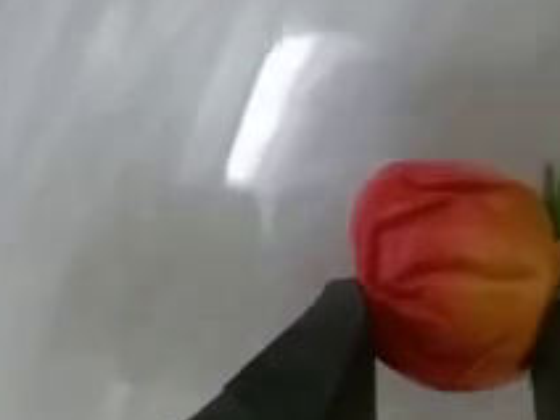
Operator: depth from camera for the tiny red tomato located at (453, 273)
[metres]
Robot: 0.10
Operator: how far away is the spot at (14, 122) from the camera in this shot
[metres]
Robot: 0.16
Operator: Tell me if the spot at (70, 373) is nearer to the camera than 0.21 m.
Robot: yes
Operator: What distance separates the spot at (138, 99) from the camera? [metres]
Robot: 0.16
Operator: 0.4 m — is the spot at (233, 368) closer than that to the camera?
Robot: yes
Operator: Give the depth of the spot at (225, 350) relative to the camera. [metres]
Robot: 0.16
